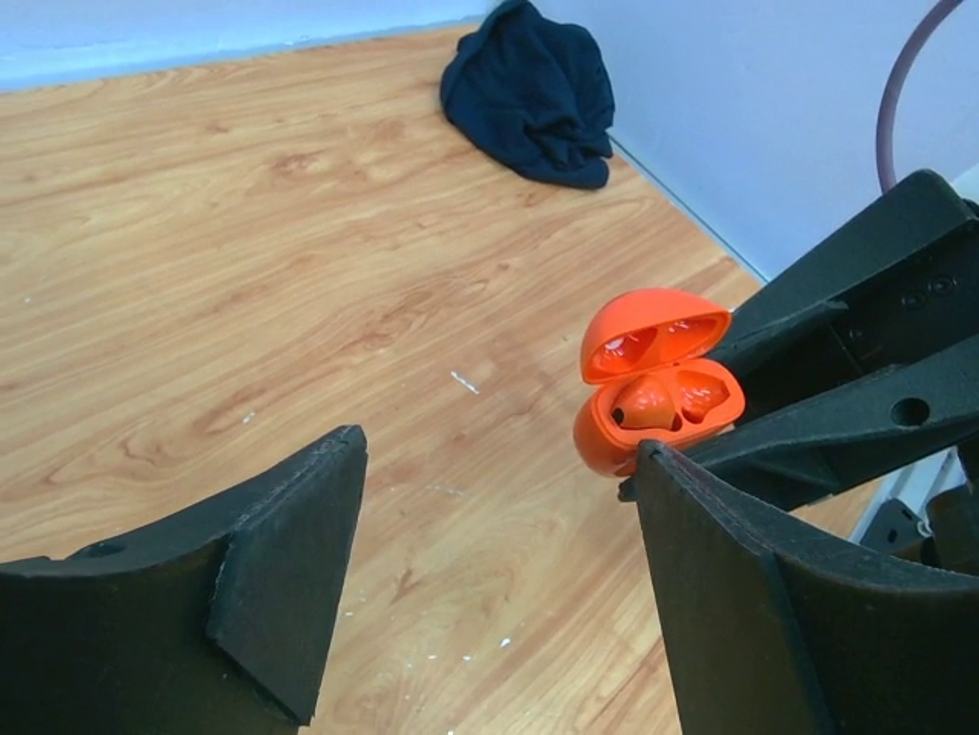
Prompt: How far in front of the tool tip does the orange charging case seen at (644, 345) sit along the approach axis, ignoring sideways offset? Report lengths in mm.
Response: 24 mm

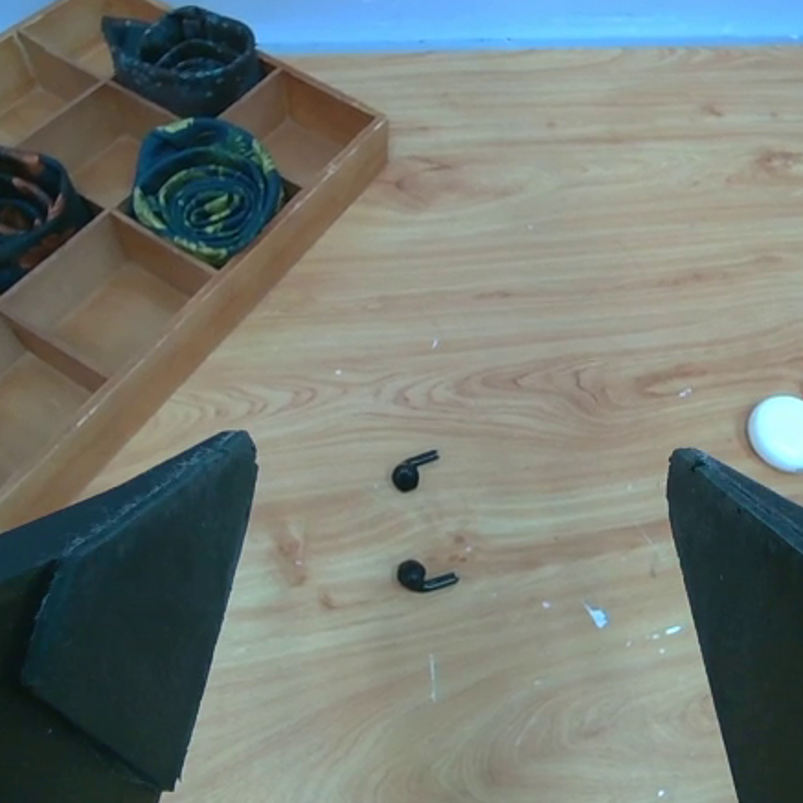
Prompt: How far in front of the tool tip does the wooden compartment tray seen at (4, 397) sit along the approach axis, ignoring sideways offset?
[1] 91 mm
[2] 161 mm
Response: 2

